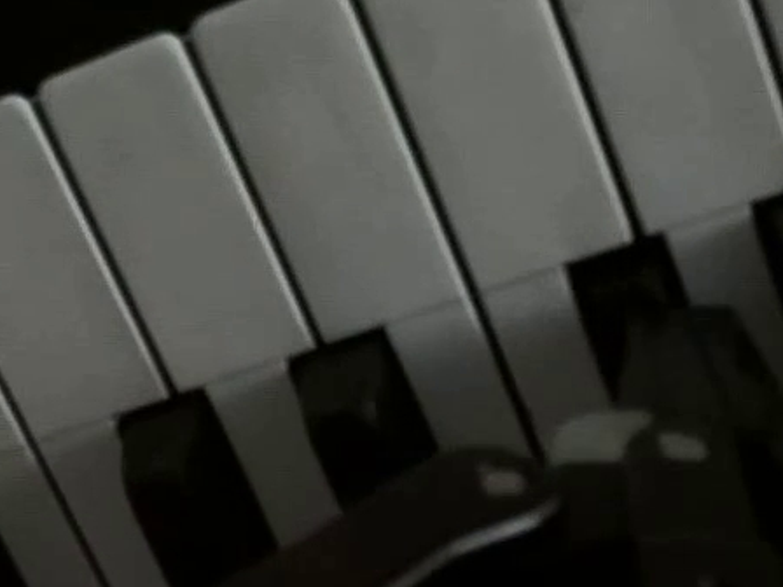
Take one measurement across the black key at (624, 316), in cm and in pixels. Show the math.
Physical size ~ 1.5 cm
Opposite edges: (584, 331), (686, 295)
Size in the image = sqrt((686 - 584)**2 + (331 - 295)**2) = 108 px
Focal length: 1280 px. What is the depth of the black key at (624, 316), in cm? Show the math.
Distance = focal length * physical size / size in the image = 1280 * 1.5 / 108 = 17.8 cm
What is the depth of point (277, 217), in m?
0.177
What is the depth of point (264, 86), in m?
0.171
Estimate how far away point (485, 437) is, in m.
0.182
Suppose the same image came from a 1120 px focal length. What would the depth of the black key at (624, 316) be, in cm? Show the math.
Distance = focal length * physical size / size in the image = 1120 * 1.5 / 108 = 15.6 cm
